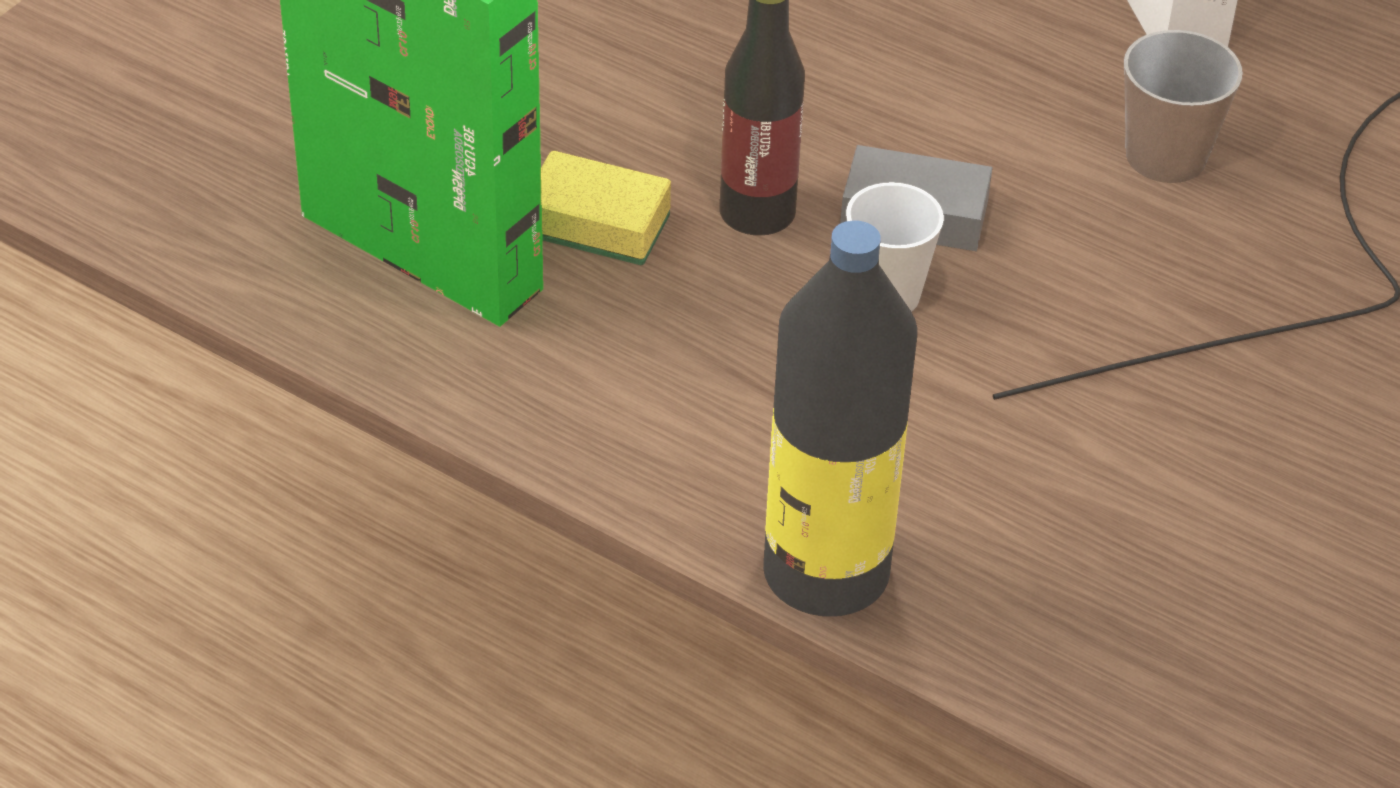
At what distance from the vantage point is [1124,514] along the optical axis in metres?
1.986

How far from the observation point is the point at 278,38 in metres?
2.330

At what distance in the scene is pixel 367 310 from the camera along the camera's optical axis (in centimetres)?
210.9

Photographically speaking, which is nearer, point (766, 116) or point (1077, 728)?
point (1077, 728)

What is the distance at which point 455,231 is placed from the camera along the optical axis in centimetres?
206.2

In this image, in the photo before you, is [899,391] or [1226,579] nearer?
[899,391]

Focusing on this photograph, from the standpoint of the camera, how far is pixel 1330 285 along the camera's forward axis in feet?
7.072

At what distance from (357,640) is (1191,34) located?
1044mm

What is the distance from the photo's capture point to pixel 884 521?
6.122 ft

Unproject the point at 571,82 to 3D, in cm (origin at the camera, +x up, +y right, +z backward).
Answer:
(25.5, -10.5, -230.0)

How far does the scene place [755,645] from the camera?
9.074 ft

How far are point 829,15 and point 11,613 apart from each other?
1032 millimetres

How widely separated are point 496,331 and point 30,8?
1.812 feet

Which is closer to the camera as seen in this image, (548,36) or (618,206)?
(618,206)

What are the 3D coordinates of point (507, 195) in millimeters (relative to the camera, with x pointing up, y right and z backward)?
(142, -138, -2019)

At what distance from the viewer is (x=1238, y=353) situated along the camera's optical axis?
2102 millimetres

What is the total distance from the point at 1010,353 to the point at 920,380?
7.5cm
